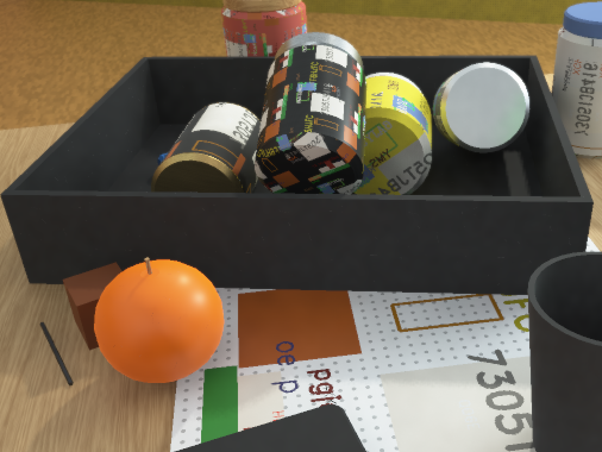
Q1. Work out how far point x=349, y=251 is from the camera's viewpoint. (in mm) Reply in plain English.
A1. From where the picture was taken, point x=349, y=251 is about 504 mm away.

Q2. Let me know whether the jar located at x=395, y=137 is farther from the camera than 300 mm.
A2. yes

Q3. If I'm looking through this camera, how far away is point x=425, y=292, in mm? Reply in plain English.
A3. Point x=425, y=292 is at a depth of 512 mm.

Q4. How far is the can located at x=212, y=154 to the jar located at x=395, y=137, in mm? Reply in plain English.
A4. The can located at x=212, y=154 and the jar located at x=395, y=137 sit about 145 mm from each other.

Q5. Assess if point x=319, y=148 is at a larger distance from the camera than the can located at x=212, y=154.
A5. no

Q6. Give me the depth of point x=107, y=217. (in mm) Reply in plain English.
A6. Point x=107, y=217 lies at roughly 519 mm from the camera.

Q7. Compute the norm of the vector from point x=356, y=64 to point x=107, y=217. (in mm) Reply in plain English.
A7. A string stretched from point x=356, y=64 to point x=107, y=217 would measure 210 mm.

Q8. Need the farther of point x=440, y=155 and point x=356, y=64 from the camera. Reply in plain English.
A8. Looking at point x=440, y=155 and point x=356, y=64, the one further back is point x=440, y=155.

